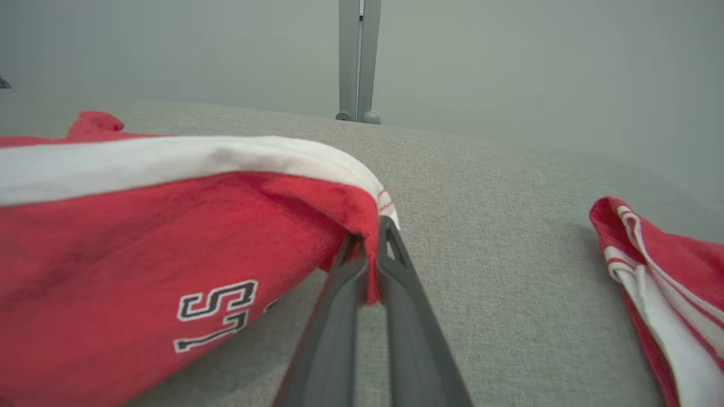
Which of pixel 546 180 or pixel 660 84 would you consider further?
pixel 660 84

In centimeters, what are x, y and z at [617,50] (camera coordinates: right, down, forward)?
(40.8, -24.3, 41.9)

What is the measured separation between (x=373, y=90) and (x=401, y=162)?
35.6 centimetres

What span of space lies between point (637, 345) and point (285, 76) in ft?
2.027

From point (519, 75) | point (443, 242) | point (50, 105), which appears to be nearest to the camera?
point (443, 242)

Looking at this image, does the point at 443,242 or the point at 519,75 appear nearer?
the point at 443,242

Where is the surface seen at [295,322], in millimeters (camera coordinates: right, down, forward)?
(-35, 64, 150)

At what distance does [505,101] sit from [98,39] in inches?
32.86

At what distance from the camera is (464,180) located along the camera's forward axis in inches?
9.83

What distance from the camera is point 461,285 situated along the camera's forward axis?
0.172 meters

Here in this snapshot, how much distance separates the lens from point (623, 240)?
0.591 feet

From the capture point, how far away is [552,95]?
48.1cm

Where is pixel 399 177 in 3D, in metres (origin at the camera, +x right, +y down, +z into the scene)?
(0.034, -0.022, 0.245)

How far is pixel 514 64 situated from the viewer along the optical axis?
46.4 centimetres

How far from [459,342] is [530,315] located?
5.0 centimetres

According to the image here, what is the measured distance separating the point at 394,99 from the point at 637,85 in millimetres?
413

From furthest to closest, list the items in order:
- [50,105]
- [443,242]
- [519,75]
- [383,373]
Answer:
[519,75] > [50,105] > [443,242] > [383,373]

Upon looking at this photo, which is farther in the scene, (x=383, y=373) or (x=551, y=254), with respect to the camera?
(x=551, y=254)

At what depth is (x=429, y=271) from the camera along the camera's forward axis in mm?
177

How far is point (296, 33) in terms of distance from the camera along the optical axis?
50.2cm

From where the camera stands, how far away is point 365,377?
0.132 meters

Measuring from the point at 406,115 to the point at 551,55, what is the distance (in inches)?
10.32

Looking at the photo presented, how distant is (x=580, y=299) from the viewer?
0.563 ft
